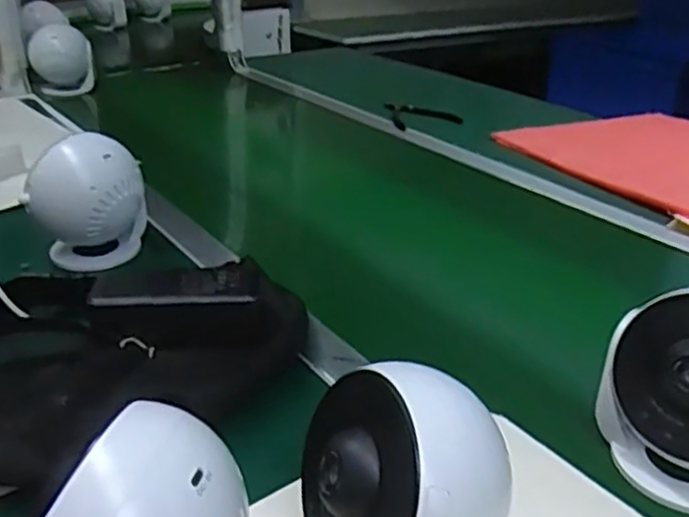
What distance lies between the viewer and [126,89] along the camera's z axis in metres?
1.442

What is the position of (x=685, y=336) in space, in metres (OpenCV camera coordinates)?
(0.202, 0.046, 0.414)

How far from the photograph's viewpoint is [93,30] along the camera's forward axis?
1.984m

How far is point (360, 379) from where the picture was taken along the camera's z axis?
1.141 ft

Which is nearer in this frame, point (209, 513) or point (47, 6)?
point (209, 513)

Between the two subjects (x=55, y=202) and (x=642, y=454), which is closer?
(x=642, y=454)

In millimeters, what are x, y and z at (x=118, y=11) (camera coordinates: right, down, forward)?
(-652, -711, 1974)

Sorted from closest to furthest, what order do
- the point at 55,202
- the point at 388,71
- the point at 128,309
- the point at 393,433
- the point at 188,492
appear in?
the point at 188,492
the point at 393,433
the point at 128,309
the point at 55,202
the point at 388,71

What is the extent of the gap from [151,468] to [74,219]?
0.401m

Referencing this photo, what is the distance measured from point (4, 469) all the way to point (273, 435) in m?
0.163

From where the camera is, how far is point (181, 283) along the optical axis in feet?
1.792

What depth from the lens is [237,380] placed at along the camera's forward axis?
19.56 inches

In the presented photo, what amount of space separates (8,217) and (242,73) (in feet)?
2.745

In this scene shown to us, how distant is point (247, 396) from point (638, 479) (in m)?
0.261

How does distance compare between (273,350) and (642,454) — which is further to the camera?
(273,350)

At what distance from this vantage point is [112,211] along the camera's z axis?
25.54 inches

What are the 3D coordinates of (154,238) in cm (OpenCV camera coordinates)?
(-20.4, -2.2, 74.7)

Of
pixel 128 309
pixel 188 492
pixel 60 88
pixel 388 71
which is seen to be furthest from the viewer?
pixel 388 71

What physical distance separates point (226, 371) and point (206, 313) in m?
0.057

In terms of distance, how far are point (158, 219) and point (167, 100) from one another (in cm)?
66.6

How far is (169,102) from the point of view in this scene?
1347 millimetres

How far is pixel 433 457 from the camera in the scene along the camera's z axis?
0.994ft

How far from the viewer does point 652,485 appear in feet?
1.469
